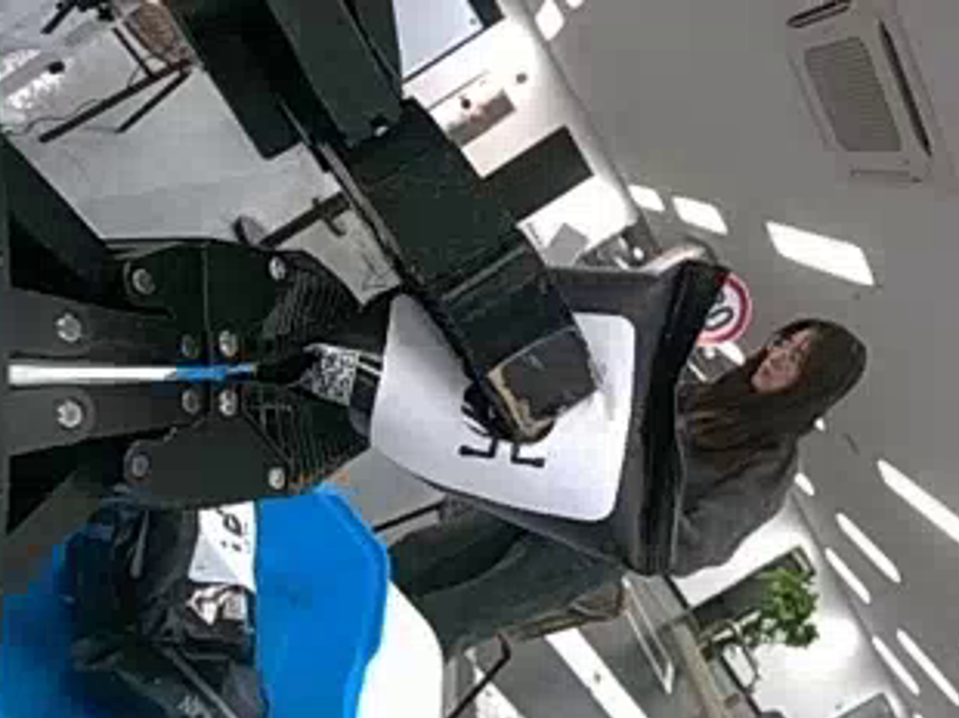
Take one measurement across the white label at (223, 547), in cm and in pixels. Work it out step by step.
Physical size ≈ 3.7 cm
Endpoints: (196, 547), (255, 547)
Size in the image = 255 − 196 = 59 px
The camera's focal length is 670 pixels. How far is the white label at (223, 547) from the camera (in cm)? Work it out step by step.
Depth = focal length × physical size / size in the image = 670 × 3.7 / 59 = 42.0 cm
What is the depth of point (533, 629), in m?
2.007
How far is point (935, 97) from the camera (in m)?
2.563
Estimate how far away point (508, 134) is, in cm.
669.8
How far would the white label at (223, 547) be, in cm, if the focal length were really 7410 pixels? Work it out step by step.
Depth = focal length × physical size / size in the image = 7410 × 3.7 / 59 = 464.7 cm
